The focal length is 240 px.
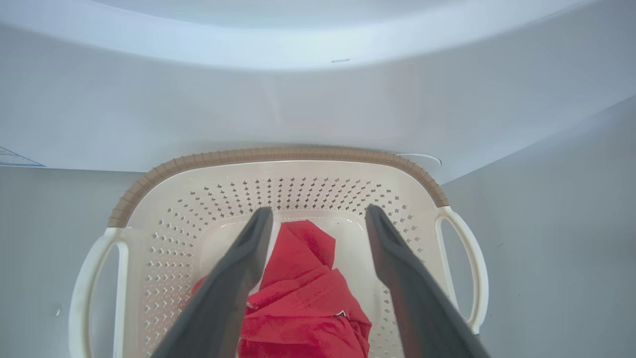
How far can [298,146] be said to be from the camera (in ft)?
0.78

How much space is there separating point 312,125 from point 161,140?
0.14 m

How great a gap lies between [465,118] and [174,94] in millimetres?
216

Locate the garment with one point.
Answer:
[308,299]

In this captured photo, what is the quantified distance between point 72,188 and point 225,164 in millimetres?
240

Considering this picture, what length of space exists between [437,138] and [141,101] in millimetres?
244

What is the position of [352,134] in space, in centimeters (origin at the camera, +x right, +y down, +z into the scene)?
(3.1, -3.4, 21.5)

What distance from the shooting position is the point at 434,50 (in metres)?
0.13

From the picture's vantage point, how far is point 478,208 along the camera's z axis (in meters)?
0.43

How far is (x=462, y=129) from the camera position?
0.21m

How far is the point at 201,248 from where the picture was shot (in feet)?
0.90

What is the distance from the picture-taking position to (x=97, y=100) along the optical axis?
0.504ft

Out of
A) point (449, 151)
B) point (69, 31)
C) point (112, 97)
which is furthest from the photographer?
point (449, 151)

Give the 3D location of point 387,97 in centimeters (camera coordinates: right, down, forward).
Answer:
(4.8, -5.1, 16.5)

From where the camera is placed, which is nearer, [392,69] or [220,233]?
[392,69]

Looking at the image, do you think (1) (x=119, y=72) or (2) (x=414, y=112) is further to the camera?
(2) (x=414, y=112)

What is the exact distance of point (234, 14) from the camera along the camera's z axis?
0.12 meters

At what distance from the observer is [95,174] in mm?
305
